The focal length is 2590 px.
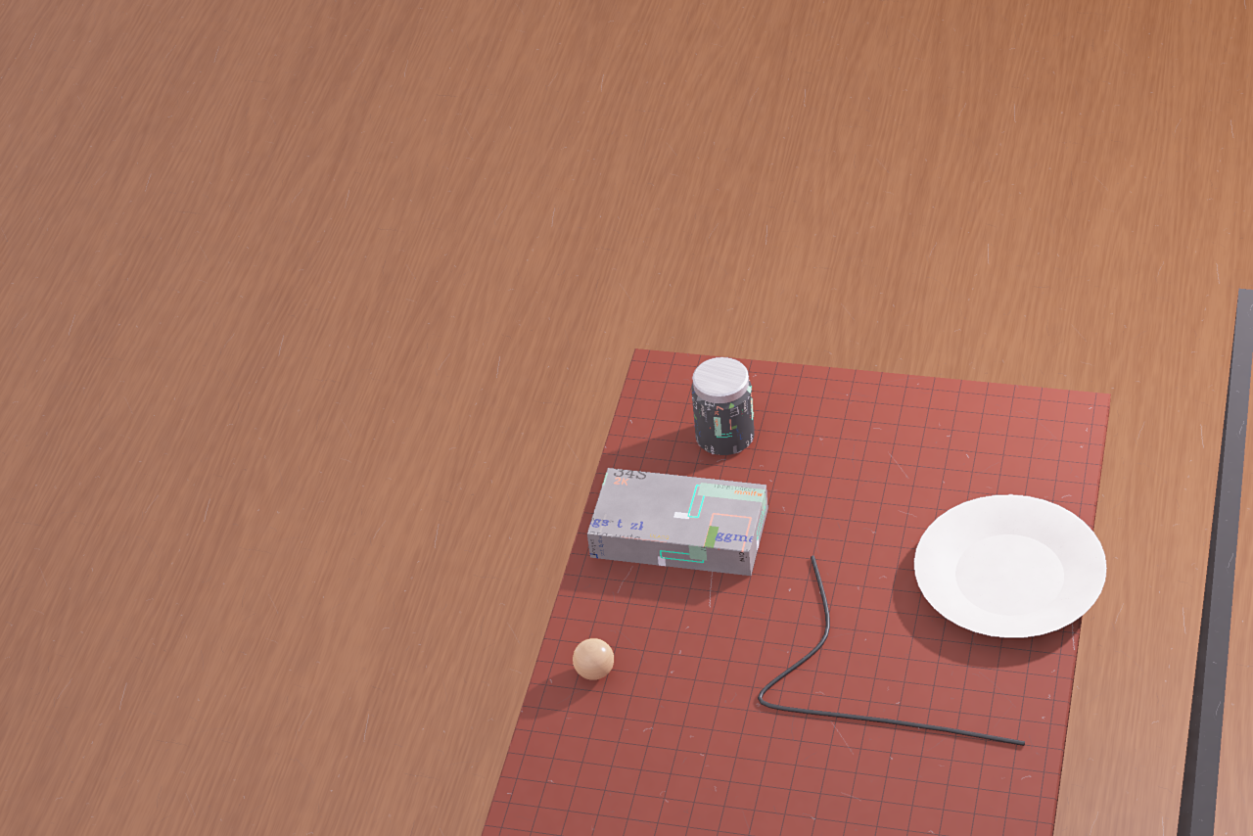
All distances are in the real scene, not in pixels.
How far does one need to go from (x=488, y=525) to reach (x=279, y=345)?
576 mm

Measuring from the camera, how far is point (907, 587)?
2.751 m

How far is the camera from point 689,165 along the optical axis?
15.131 ft

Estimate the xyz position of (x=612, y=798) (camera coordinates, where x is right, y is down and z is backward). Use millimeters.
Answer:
(-14, 380, -2589)

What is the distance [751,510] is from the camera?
279.5 centimetres

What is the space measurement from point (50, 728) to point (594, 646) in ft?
4.677

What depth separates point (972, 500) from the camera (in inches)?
110.41

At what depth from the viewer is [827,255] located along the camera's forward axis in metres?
4.413

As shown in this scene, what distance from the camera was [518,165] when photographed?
465.2 cm

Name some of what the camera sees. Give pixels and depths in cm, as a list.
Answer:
- ball (593,659): 266.9 cm
- jar (722,406): 285.2 cm

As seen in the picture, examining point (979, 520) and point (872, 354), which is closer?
point (979, 520)

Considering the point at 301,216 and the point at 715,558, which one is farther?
the point at 301,216

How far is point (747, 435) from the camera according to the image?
2.897m

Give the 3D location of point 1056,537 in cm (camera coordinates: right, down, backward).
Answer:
(46.0, 12.8, -277.1)

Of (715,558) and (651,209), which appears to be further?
(651,209)

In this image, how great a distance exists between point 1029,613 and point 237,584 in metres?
1.642

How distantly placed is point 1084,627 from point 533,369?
3.378ft

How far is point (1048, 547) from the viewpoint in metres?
2.769
